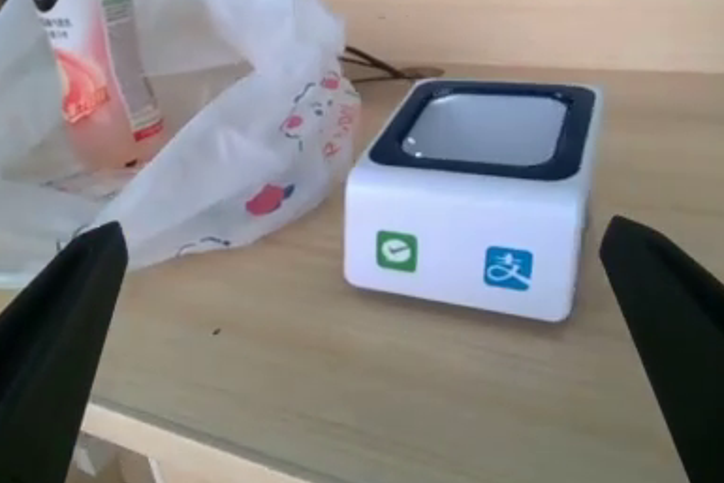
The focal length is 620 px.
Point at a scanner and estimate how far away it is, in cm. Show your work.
Location: (478, 200)
Opposite edges: (351, 173), (587, 207)
Apparent span = √((587 - 351)² + (207 - 173)²) = 238 px
Actual span ≈ 9.7 cm
Distance from the camera = focal length × actual span / apparent span = 620 × 9.7 / 238 = 25.3 cm
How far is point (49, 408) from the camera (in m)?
0.086
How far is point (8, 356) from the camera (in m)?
0.087
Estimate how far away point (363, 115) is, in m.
0.519
